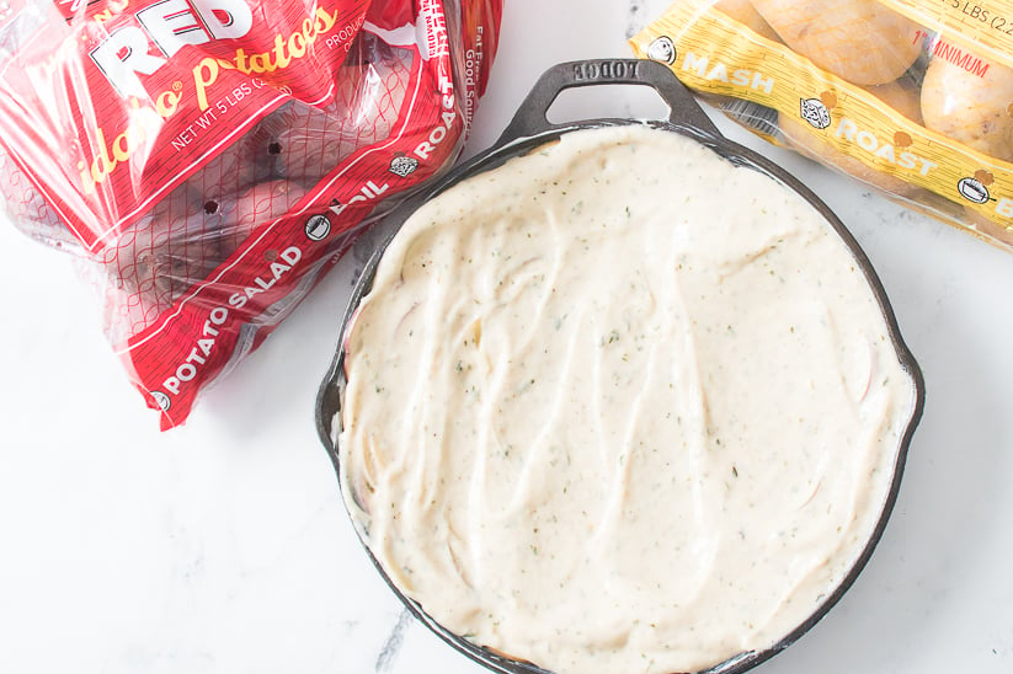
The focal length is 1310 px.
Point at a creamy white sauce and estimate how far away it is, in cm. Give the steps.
Location: (620, 406)
Endpoints: (345, 421), (916, 391)
Span in pixels = sqrt((916 - 345)**2 + (421 - 391)**2) = 572 px
Physical span ~ 30.3 cm
Distance = focal length * physical span / span in pixels = 1310 * 30.3 / 572 = 69.4 cm
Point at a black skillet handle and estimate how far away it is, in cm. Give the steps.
Location: (606, 76)
Endpoints: (522, 103), (687, 89)
Span in pixels = sqrt((687 - 522)**2 + (103 - 89)**2) = 166 px
Physical span ~ 8.8 cm
Distance = focal length * physical span / span in pixels = 1310 * 8.8 / 166 = 69.4 cm
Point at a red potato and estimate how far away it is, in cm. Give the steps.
Location: (166, 250)
Endpoints: (118, 285), (213, 214)
Span in pixels = sqrt((213 - 118)**2 + (285 - 214)**2) = 119 px
Physical span ~ 5.9 cm
Distance = focal length * physical span / span in pixels = 1310 * 5.9 / 119 = 64.9 cm
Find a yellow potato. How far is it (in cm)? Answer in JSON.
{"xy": [827, 16], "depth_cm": 65.4}
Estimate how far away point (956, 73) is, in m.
0.642
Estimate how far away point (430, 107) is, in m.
0.662
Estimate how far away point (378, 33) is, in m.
0.676
